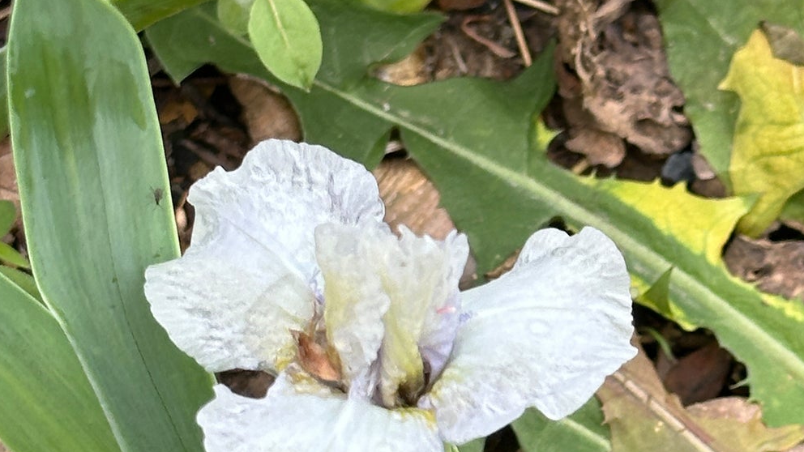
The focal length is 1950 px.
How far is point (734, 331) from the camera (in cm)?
55.1
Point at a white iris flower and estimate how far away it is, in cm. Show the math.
Location: (370, 343)
Endpoints: (155, 315), (618, 366)
Size in pixels = √((618 − 155)² + (366 − 315)²) = 466 px
Real size ≈ 10.0 cm
Distance from the camera = focal length × real size / size in pixels = 1950 × 10.0 / 466 = 41.8 cm
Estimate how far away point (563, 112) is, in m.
0.58
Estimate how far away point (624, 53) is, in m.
0.58
